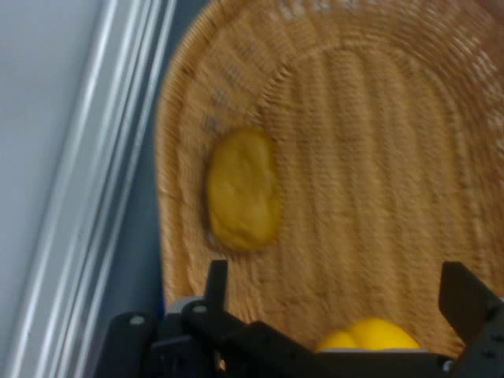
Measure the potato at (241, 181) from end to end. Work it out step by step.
Real span ≈ 9.0 cm
Edges: (235, 129), (249, 249)
Span in the image = √((249 − 235)² + (249 − 129)²) = 121 px
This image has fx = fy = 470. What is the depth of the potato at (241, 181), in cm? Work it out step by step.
Depth = focal length × real span ÷ span in the image = 470 × 9.0 ÷ 121 = 35.0 cm
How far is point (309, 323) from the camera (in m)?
0.362
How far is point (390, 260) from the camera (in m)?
0.355
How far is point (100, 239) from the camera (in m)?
0.512
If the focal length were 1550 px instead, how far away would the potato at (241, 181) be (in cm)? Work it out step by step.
Depth = focal length × real span ÷ span in the image = 1550 × 9.0 ÷ 121 = 115.3 cm
